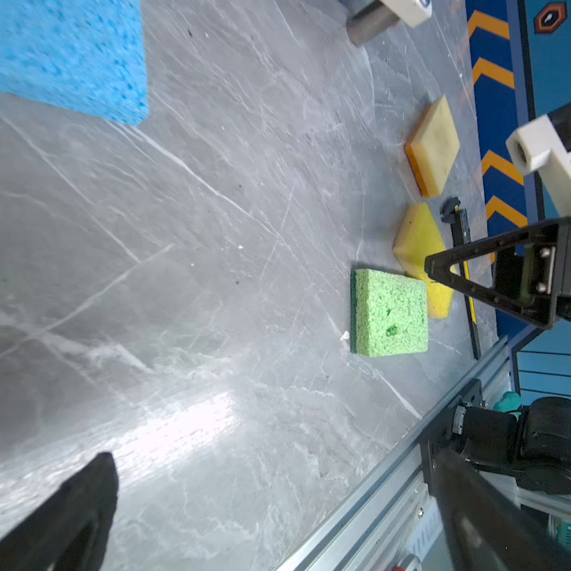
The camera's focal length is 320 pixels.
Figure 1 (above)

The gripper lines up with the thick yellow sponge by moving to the right.
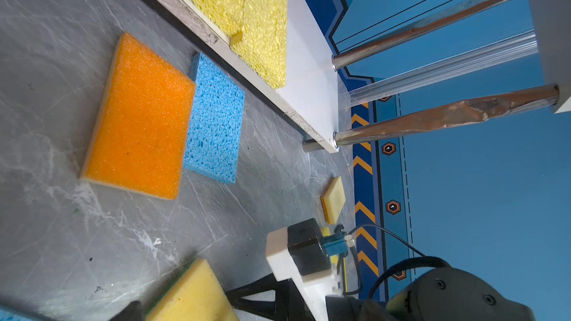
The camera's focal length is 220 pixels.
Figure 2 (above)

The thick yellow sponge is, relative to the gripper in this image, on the left.
